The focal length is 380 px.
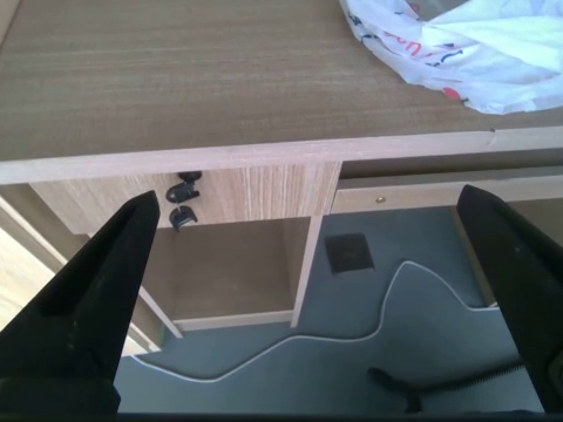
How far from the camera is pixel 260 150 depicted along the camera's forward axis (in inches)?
12.07

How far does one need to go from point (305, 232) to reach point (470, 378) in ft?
2.10

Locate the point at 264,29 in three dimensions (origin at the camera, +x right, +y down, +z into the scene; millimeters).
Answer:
(-17, -180, 382)

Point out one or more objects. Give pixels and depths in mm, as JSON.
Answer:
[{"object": "bag", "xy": [482, 47], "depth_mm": 314}]

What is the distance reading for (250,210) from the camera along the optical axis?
40.6 centimetres

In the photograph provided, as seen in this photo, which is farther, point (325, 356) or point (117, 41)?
point (325, 356)

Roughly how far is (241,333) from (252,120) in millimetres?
699

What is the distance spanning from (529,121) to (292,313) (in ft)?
1.99

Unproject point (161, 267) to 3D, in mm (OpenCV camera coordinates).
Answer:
(-233, 110, 734)

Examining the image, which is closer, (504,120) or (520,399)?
(504,120)

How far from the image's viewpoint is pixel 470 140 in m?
0.33

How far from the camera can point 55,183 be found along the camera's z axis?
13.04 inches

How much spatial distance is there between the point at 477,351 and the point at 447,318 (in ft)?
0.32

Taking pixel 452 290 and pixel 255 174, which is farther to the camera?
pixel 452 290

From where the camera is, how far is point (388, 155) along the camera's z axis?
0.33 meters

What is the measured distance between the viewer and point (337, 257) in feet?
3.37

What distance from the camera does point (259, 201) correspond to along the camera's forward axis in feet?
1.29

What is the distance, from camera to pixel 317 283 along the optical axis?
3.243ft
